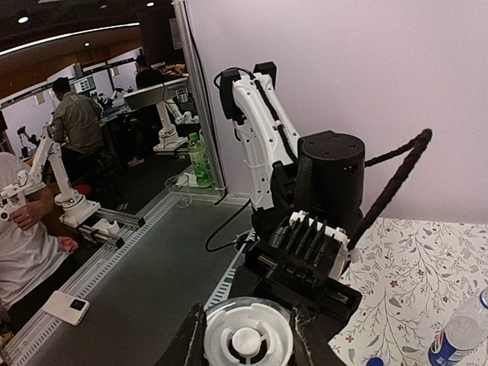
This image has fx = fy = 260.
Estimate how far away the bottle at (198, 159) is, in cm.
97.4
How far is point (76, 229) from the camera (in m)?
0.83
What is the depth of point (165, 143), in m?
1.35
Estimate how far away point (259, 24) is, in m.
0.58
